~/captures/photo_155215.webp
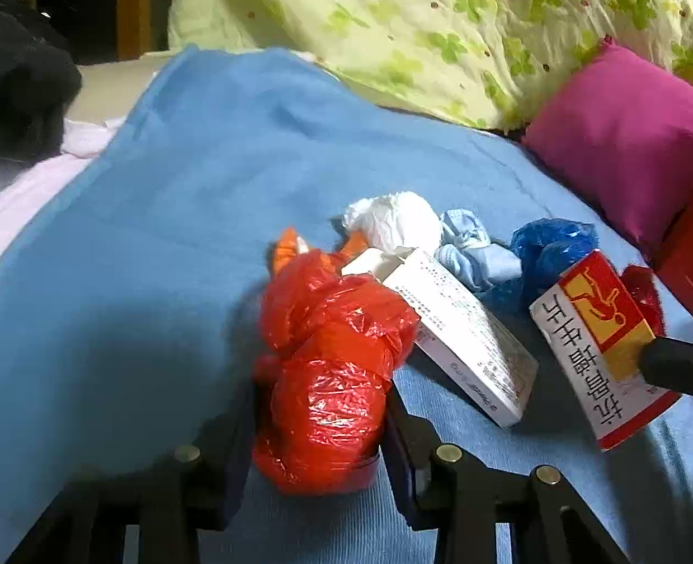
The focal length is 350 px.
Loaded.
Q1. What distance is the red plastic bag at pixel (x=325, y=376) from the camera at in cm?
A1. 9.3

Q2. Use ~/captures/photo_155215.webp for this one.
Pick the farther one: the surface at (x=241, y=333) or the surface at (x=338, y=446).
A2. surface at (x=241, y=333)

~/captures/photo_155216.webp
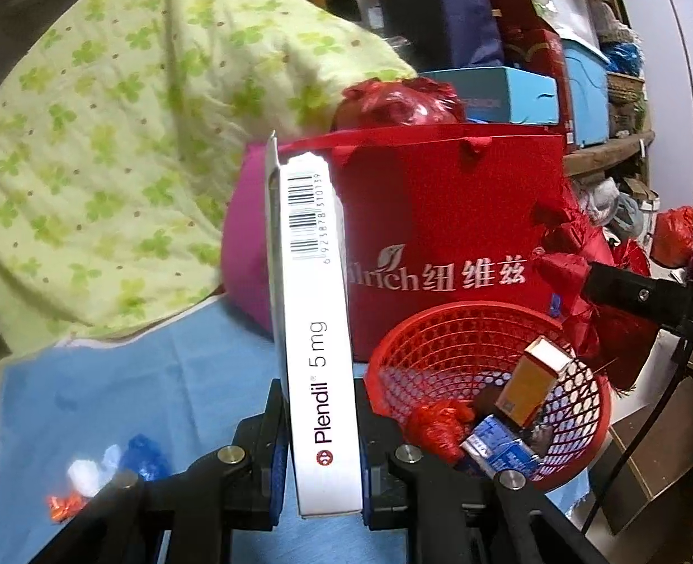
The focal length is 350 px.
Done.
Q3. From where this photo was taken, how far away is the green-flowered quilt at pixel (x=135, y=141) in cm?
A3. 84.6

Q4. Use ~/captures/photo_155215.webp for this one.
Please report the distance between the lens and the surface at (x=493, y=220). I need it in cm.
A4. 30.9

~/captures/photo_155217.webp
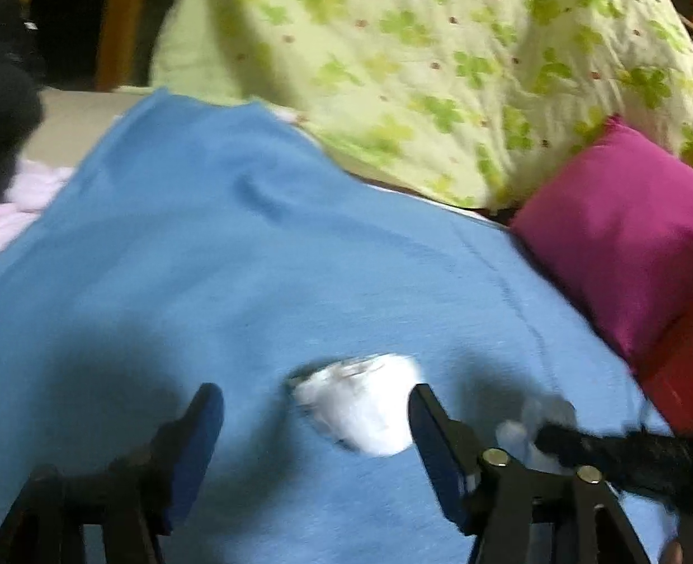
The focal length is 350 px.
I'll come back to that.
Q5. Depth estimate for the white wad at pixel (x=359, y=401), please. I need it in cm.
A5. 16.1

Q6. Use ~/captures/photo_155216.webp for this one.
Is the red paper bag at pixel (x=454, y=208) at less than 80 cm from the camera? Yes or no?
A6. yes

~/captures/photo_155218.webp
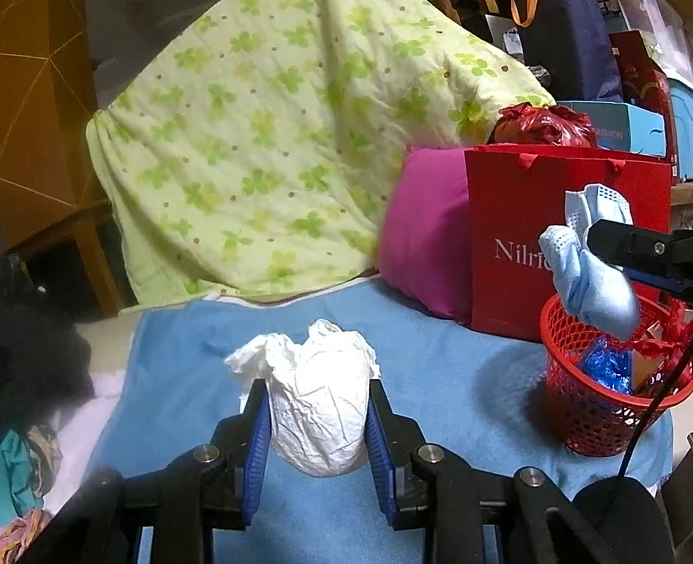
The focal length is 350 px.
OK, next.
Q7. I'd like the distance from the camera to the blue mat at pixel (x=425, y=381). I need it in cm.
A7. 51.2

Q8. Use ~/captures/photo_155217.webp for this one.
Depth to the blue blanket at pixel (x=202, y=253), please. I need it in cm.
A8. 27.2

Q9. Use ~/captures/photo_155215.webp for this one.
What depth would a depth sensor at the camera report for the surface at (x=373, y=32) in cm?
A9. 62.2

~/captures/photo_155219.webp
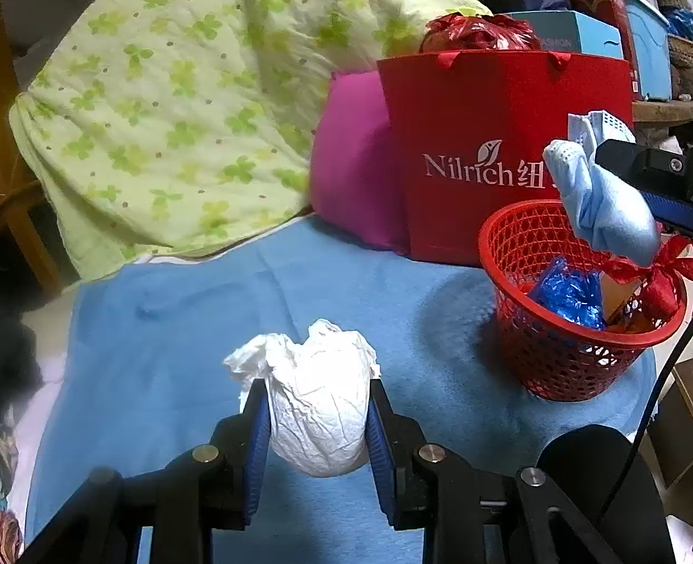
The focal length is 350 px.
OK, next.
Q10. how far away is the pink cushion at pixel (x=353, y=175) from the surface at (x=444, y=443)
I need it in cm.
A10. 46.4

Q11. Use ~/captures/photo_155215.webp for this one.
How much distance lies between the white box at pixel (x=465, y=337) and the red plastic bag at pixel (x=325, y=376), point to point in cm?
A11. 9.4

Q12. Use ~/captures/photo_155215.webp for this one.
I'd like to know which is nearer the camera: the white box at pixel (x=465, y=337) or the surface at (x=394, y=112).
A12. white box at pixel (x=465, y=337)

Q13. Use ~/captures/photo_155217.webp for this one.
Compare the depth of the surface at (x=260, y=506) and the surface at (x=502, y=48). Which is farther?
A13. surface at (x=502, y=48)

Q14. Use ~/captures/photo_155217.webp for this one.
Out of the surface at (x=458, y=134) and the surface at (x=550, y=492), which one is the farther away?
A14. surface at (x=458, y=134)

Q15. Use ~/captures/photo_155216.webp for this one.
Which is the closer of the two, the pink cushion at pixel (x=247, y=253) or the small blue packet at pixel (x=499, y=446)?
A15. small blue packet

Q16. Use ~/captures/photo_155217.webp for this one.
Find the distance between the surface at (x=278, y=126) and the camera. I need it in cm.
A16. 42.8

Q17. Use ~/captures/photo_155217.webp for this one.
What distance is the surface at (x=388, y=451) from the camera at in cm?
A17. 16.4

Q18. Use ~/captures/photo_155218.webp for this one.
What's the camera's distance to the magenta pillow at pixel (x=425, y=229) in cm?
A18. 67.8

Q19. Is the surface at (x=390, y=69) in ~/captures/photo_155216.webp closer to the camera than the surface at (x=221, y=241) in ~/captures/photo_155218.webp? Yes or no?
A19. yes

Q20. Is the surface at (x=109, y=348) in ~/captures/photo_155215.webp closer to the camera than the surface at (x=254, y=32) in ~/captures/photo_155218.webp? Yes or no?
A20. yes

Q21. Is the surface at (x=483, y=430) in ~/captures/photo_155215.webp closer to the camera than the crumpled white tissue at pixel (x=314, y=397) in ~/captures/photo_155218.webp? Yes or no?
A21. no

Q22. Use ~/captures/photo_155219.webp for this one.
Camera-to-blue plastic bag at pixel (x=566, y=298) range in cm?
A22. 24.2

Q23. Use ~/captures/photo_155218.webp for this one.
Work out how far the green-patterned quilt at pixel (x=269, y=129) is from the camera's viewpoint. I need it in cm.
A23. 107.1

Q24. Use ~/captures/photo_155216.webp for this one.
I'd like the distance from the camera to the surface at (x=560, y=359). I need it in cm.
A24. 29.8

